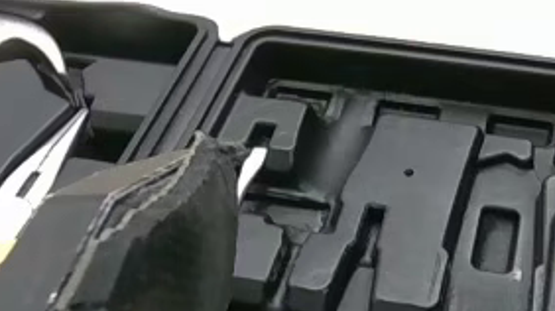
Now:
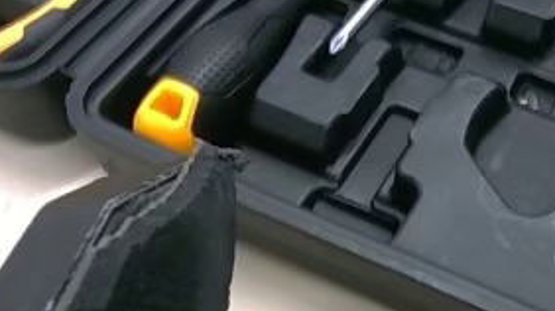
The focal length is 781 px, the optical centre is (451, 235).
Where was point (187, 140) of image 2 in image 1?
out of view
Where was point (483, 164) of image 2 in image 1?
out of view
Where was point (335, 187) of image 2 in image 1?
out of view
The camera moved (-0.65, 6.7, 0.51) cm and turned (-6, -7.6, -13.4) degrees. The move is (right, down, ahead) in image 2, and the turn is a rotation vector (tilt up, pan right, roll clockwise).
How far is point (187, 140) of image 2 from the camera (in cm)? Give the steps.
Match in image 1: out of view, so can't triangulate
Depth by eye ≈ 21.3 cm
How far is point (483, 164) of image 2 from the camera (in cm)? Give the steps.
Match in image 1: out of view, so can't triangulate
Depth by eye ≈ 22.7 cm
